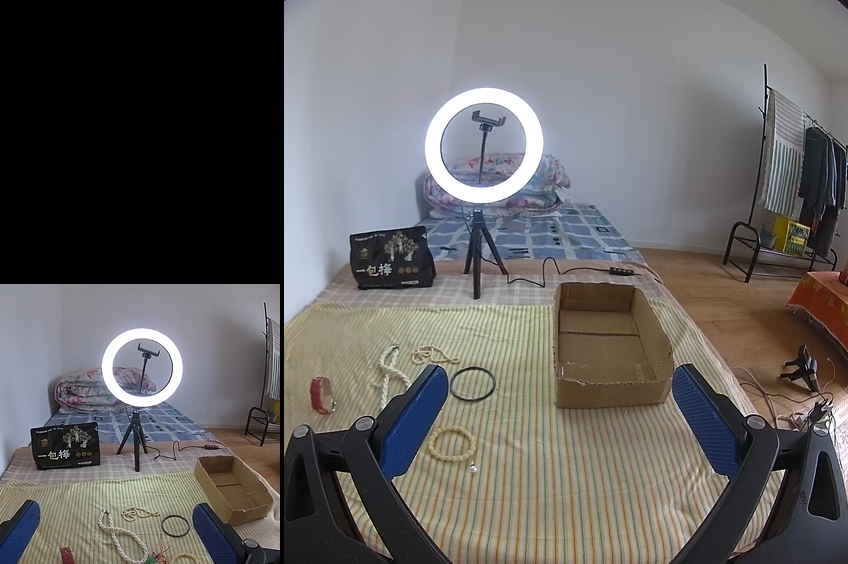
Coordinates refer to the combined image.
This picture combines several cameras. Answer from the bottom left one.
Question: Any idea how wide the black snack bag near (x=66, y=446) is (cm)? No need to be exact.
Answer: 15 centimetres

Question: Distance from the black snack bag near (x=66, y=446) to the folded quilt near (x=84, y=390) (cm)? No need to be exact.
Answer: Somewhere around 77 centimetres.

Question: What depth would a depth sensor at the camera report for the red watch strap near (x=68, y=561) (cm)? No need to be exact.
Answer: Looks like 27 centimetres.

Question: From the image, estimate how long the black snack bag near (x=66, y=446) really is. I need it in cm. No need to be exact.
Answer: Around 24 centimetres, longest side.

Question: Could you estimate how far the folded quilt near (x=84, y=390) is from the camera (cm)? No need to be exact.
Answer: 126 centimetres or so.

